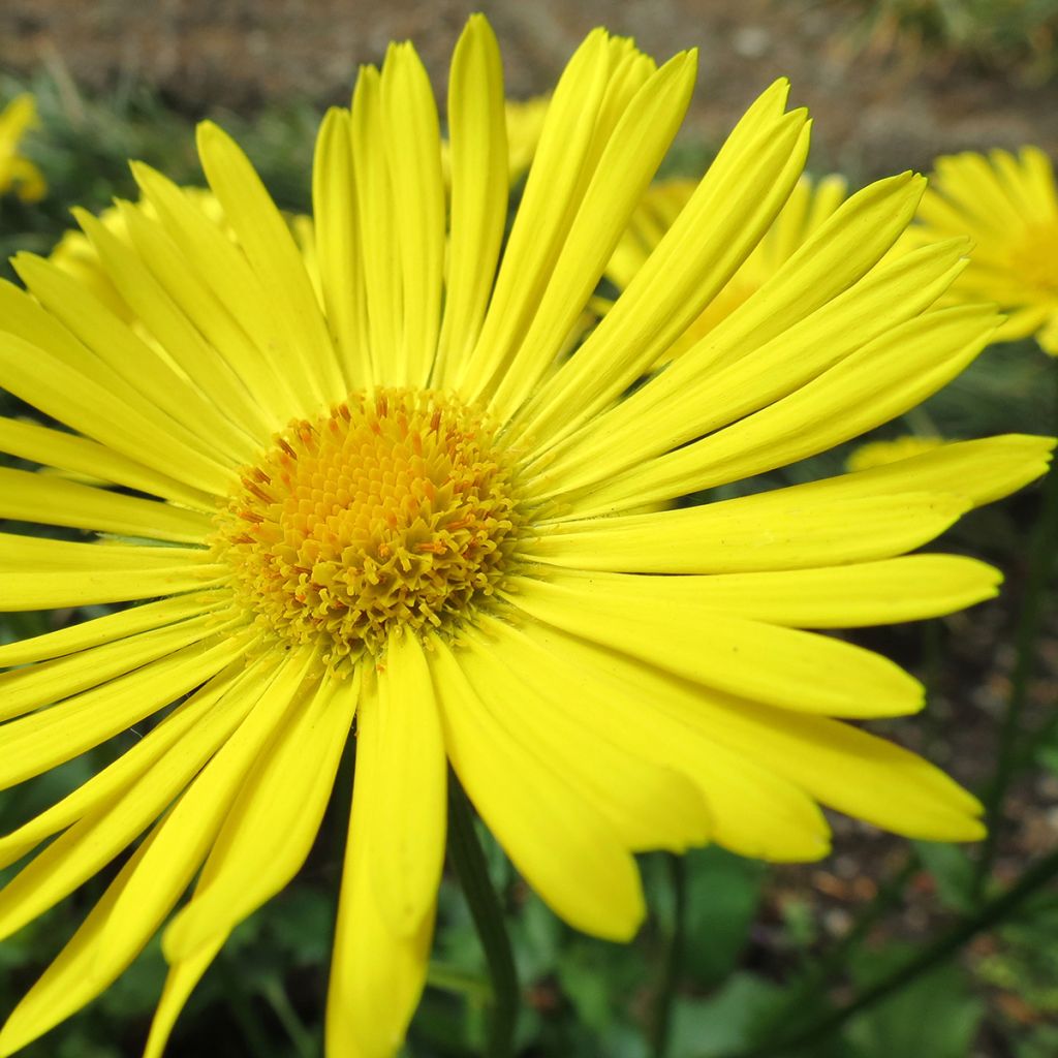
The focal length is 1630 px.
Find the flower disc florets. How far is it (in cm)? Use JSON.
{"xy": [372, 521], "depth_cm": 9.9}
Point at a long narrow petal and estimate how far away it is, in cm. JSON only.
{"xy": [822, 589], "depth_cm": 8.2}
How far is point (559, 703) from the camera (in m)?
0.087
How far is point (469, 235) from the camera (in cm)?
10.3
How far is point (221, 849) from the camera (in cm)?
8.4
